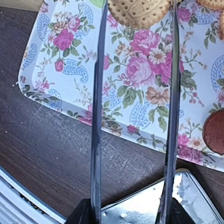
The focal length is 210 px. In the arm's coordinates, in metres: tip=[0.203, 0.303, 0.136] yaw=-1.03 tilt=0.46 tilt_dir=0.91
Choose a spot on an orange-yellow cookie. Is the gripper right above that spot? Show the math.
Orange-yellow cookie: pixel (140, 0)
Where the gripper would land: (150, 148)
Error right in the picture ≈ 0.001 m
Error up in the picture ≈ 0.126 m
Picture right, in the arm's axes = (cos(yaw), sin(yaw)) = (cos(-1.03), sin(-1.03)) = (0.515, -0.857)
Picture up, in the arm's axes = (-sin(yaw), cos(yaw)) = (0.857, 0.515)
Move = error right × picture right + error up × picture up = 0.001 × (0.515, -0.857) + 0.126 × (0.857, 0.515) = (0.108, 0.064) m
New position = tip + move = (0.203, 0.303) + (0.108, 0.064) = (0.311, 0.367) m
Distance to move = √(0.108² + 0.064²) = 0.126 m
Lined up (within 0.02 m)? 0.126 ≥ 0.02, so no
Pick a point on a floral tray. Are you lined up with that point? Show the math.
Floral tray: pixel (129, 104)
Where the gripper would land: (150, 148)
Error right in the picture ≈ -0.021 m
Error up in the picture ≈ 0.048 m
Picture right, in the arm's axes = (cos(yaw), sin(yaw)) = (cos(-1.03), sin(-1.03)) = (0.515, -0.857)
Picture up, in the arm's axes = (-sin(yaw), cos(yaw)) = (0.857, 0.515)
Move = error right × picture right + error up × picture up = -0.021 × (0.515, -0.857) + 0.048 × (0.857, 0.515) = (0.030, 0.043) m
New position = tip + move = (0.203, 0.303) + (0.030, 0.043) = (0.233, 0.346) m
Distance to move = √(0.030² + 0.043²) = 0.052 m
Lined up (within 0.02 m)? 0.052 ≥ 0.02, so no
